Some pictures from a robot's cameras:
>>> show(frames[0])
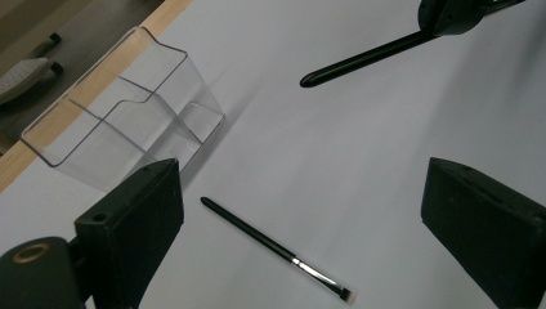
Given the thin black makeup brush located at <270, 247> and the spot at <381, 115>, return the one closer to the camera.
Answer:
thin black makeup brush located at <270, 247>
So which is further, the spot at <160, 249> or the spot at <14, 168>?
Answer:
spot at <14, 168>
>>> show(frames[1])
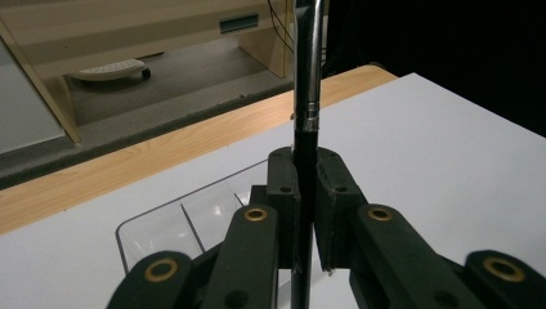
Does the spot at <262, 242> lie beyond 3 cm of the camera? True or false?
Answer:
true
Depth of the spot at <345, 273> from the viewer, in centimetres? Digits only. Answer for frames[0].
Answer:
20.2
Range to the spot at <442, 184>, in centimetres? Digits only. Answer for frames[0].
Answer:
8.5
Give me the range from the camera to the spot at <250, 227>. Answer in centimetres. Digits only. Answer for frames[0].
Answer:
23.1
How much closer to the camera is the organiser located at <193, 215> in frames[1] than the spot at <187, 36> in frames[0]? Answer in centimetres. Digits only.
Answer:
18.2
